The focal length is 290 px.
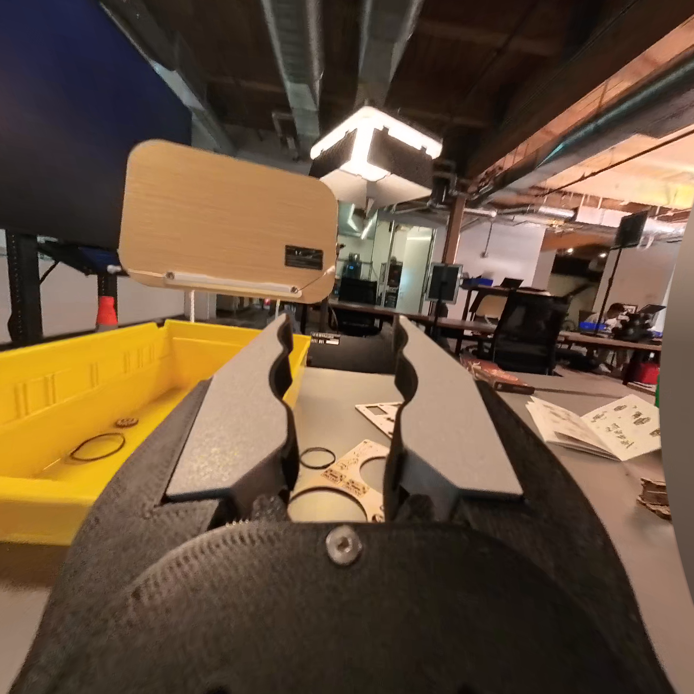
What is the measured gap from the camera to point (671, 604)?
19.6cm

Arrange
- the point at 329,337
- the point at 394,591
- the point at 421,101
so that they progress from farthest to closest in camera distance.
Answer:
the point at 421,101 > the point at 329,337 > the point at 394,591

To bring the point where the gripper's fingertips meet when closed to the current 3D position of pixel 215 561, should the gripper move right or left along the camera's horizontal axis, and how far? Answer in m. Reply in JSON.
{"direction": "left", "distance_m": 0.022}

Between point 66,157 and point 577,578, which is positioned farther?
point 66,157

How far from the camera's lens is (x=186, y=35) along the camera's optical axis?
9.562ft

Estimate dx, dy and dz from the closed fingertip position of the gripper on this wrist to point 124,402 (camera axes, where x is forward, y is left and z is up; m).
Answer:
(0.183, 0.256, -0.079)

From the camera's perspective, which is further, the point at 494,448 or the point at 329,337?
the point at 329,337

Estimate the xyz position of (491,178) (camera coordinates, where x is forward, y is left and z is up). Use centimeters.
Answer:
(464.4, -230.3, 269.0)

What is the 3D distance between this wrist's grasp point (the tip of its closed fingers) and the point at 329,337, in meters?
0.62

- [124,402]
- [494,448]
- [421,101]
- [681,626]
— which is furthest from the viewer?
[421,101]

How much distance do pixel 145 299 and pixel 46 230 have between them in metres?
3.39

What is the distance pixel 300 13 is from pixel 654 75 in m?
2.78

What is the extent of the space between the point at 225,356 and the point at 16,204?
3.983 ft

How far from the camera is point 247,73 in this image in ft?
11.29

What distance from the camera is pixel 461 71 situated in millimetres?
3344

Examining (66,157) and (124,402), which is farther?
(66,157)

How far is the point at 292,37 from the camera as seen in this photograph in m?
2.34

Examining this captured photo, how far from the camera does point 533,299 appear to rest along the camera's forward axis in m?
2.12

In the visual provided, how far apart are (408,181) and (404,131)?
0.291 ft

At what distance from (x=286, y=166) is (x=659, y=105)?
4.39 meters

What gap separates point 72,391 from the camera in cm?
26.7

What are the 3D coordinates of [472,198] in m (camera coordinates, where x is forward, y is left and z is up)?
(4.912, -2.113, 2.503)

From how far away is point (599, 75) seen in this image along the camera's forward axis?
2.49 meters

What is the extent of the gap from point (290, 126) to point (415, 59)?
70.45 inches

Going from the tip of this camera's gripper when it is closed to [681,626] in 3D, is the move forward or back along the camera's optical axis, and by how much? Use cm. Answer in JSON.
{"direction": "forward", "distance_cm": 3.1}

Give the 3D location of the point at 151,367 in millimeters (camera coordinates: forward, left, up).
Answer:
(382, 256, -27)

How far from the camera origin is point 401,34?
7.548 ft
